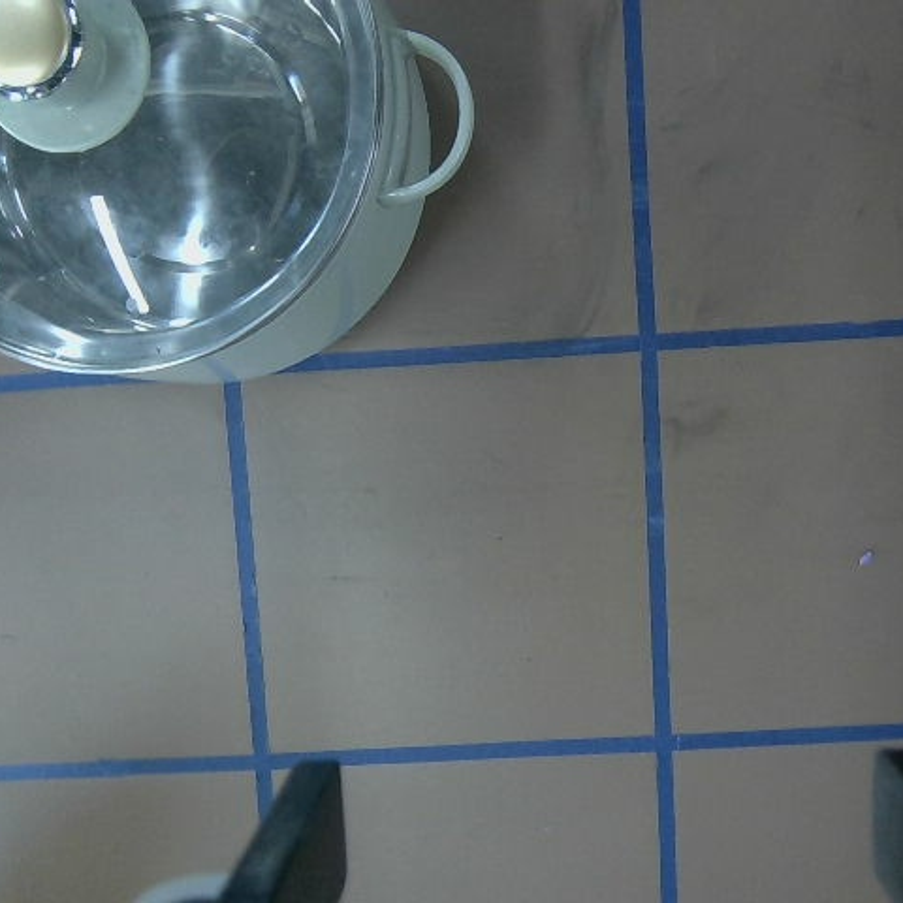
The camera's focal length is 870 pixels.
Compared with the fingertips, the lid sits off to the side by nineteen centimetres left.
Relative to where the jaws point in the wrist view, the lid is sixteen centimetres up.
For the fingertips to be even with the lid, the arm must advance twenty-eight centimetres.
